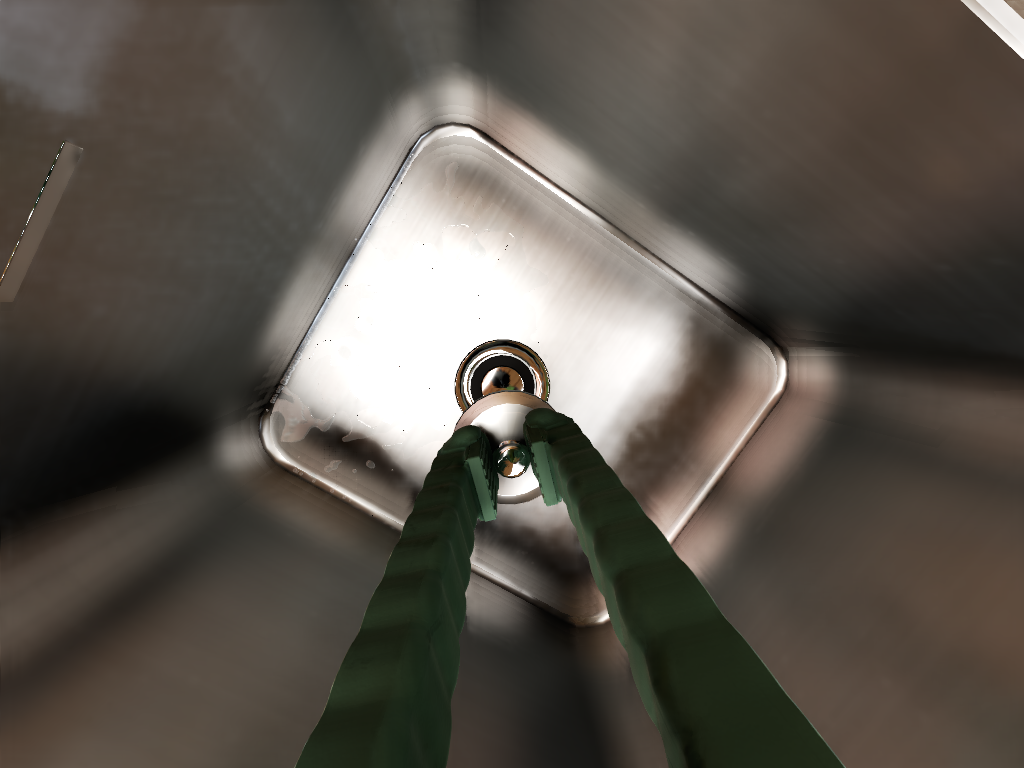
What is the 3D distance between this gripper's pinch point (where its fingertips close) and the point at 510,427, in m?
0.02

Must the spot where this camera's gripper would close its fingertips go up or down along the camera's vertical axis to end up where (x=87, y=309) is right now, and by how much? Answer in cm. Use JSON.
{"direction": "up", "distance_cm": 6.9}

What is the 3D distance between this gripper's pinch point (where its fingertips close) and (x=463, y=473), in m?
0.05

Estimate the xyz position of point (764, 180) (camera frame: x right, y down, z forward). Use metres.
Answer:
(0.128, -0.103, 0.216)

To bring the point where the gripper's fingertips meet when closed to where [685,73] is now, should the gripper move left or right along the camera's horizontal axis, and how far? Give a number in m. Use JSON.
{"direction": "right", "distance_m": 0.075}

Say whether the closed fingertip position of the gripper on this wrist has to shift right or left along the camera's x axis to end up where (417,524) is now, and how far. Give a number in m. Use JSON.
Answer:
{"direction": "left", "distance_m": 0.032}

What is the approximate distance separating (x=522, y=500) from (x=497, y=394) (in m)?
0.07

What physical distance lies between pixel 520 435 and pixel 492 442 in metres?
0.02

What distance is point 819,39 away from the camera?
14.0 centimetres

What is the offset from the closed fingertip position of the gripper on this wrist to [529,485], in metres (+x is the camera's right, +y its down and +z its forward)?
(0.011, 0.019, 0.014)

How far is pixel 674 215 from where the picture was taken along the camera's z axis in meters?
0.30

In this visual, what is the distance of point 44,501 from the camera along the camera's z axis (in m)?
0.21

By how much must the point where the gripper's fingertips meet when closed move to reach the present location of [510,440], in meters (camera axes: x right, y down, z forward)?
(0.000, -0.009, -0.005)

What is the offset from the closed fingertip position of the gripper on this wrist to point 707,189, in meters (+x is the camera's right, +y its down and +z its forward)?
(0.116, -0.154, 0.021)

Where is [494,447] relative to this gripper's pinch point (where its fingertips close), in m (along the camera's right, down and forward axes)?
(-0.009, -0.003, 0.008)

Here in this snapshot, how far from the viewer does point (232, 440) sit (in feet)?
1.19

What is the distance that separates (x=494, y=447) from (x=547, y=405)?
38mm

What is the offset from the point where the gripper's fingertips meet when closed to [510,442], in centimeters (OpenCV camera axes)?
(0.0, -0.8, -0.7)

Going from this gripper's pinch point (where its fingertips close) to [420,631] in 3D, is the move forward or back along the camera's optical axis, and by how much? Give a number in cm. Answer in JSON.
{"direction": "back", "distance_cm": 13.4}

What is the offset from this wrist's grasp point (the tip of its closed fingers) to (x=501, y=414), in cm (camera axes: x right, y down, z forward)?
(-0.5, -2.2, 0.6)
